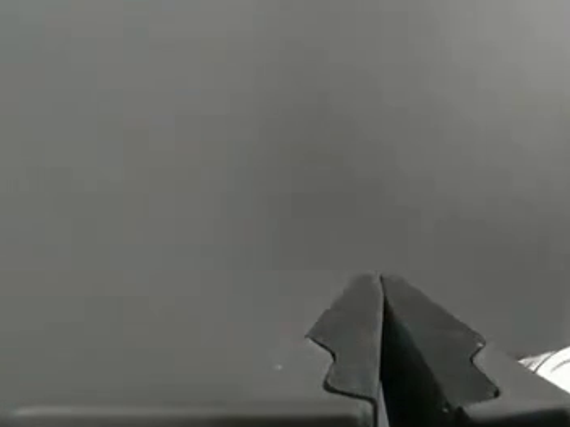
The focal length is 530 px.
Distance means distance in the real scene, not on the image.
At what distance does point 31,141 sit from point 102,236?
0.182ft

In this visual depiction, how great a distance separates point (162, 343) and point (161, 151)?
0.088m

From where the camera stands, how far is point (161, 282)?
23.1cm

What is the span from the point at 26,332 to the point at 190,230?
7.4 cm

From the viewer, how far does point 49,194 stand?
0.238 m

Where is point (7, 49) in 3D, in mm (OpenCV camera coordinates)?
(-130, -78, 260)

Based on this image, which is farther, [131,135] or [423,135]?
[423,135]

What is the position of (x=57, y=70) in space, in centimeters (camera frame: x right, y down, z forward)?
(-10.7, -6.8, 26.1)

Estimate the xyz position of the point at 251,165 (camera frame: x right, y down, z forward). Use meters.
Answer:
(-0.015, -0.023, 0.258)

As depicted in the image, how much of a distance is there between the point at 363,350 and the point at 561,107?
0.967 ft

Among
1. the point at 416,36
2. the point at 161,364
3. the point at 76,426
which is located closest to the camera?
the point at 76,426

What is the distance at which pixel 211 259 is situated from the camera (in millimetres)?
238

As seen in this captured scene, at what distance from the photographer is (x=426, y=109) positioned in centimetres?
28.9

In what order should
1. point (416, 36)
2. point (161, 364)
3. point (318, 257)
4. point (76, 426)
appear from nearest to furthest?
point (76, 426) < point (161, 364) < point (318, 257) < point (416, 36)

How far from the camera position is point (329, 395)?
61 mm

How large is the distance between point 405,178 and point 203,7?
5.62 inches

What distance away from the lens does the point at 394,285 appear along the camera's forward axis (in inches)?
3.83

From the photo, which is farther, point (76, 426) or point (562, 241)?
point (562, 241)

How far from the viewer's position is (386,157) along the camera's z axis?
0.273m

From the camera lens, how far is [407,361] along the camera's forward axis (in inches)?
3.06

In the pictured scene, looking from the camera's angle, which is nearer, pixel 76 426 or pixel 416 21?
pixel 76 426

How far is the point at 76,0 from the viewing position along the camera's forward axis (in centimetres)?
27.7

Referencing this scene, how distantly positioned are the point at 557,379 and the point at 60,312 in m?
0.201
